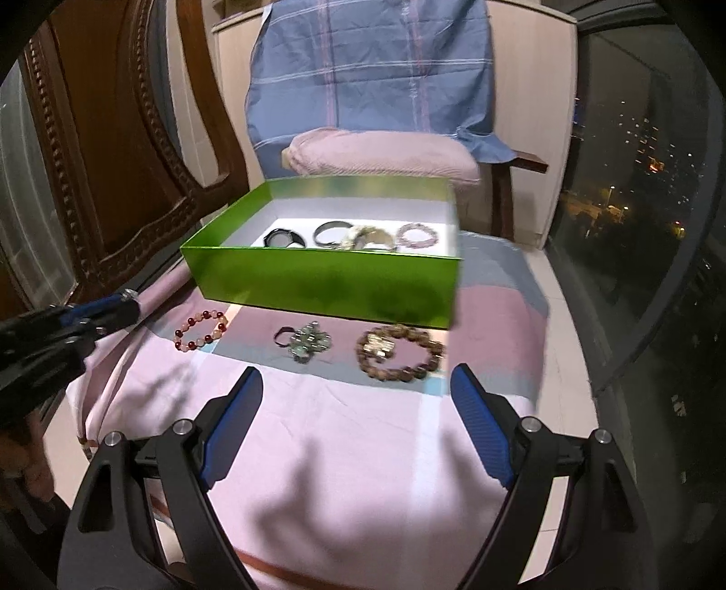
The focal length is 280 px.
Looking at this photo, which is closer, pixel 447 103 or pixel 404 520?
pixel 404 520

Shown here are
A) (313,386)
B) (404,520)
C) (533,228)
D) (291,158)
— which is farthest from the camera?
(533,228)

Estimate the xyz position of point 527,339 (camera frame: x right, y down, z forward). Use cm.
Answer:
(15.3, 4.0, 21.8)

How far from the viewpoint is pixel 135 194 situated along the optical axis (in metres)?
0.23

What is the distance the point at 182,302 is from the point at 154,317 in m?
0.04

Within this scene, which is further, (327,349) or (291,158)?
(291,158)

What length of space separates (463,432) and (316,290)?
0.16 meters

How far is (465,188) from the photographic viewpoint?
0.41 metres

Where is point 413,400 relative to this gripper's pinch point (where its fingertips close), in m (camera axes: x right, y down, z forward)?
(0.038, 0.039, 0.059)

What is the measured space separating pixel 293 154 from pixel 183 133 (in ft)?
3.15

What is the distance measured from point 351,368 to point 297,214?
0.29 metres

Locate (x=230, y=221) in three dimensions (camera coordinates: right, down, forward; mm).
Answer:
(-166, -95, 326)

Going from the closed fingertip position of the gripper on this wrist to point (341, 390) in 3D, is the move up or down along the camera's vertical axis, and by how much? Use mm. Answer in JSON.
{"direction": "down", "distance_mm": 34}

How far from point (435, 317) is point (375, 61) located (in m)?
1.01

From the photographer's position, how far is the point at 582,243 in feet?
2.57

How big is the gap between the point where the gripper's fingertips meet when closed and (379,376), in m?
0.08

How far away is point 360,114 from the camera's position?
875 millimetres

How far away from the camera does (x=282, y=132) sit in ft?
2.88

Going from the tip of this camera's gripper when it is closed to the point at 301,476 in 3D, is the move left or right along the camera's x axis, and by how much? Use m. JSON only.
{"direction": "left", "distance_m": 0.038}

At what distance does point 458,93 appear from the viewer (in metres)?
0.75

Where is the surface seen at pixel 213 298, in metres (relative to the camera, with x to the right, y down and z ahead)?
(-0.165, 0.004, 0.288)

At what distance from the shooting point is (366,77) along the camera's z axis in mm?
795

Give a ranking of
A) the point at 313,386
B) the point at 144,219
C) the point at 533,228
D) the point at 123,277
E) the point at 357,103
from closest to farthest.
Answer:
the point at 313,386
the point at 123,277
the point at 144,219
the point at 357,103
the point at 533,228

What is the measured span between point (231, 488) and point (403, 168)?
444mm

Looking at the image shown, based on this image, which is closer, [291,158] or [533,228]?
[291,158]

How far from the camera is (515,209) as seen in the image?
3.384ft

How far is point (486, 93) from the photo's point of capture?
28.40 inches
